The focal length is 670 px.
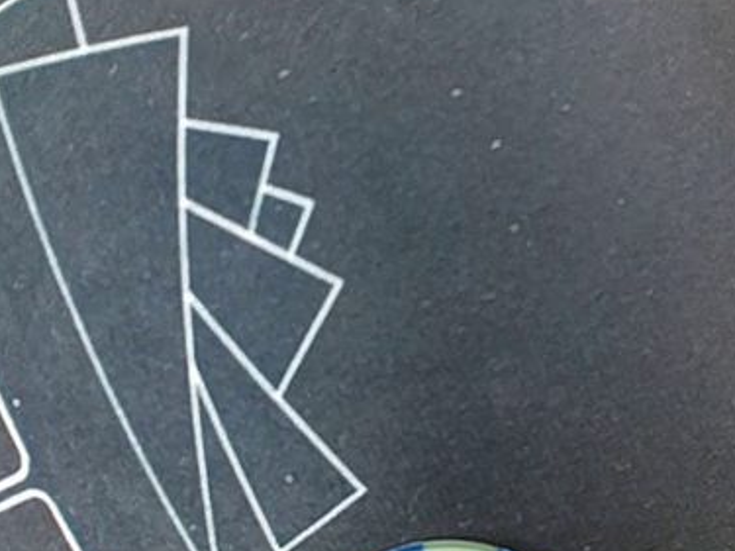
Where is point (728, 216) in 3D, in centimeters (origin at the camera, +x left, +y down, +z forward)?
(-4.9, -0.9, 8.1)

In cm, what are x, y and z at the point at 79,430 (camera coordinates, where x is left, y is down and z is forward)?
(4.4, 2.3, 9.3)

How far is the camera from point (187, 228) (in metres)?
0.09

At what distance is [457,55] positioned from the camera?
0.08 metres

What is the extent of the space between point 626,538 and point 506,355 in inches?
1.28

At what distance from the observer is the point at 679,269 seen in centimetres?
8.2

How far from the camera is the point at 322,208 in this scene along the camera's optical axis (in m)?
0.09

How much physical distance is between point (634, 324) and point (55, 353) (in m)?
0.08

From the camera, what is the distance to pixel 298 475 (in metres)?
0.09

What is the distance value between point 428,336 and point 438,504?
2.4 centimetres

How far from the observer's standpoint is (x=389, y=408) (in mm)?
88

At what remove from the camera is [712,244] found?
82 millimetres

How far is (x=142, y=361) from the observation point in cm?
9.1

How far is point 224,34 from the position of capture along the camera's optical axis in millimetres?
88

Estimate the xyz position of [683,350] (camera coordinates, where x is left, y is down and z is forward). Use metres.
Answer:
(-0.043, 0.010, 0.083)

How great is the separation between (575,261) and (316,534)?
0.171ft

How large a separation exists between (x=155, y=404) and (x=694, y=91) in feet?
0.29

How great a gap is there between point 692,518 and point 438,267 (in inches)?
2.05
